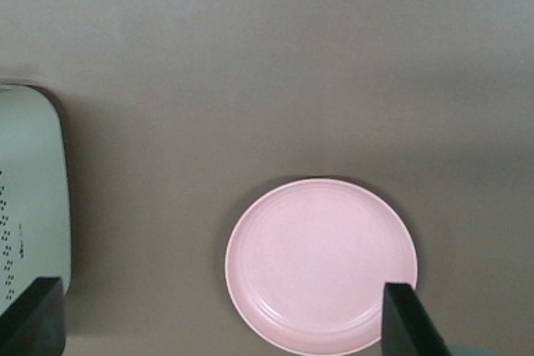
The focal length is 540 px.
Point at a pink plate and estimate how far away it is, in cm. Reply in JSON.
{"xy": [314, 251], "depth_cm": 57.6}
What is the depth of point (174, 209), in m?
0.583
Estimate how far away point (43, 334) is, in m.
0.138
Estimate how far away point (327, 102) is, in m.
0.554
